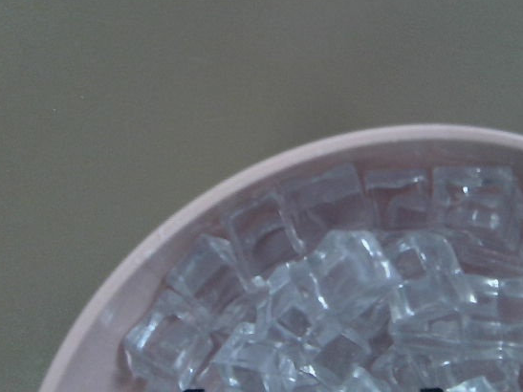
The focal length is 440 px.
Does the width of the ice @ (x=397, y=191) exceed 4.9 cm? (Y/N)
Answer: N
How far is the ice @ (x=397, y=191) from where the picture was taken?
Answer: 183 mm
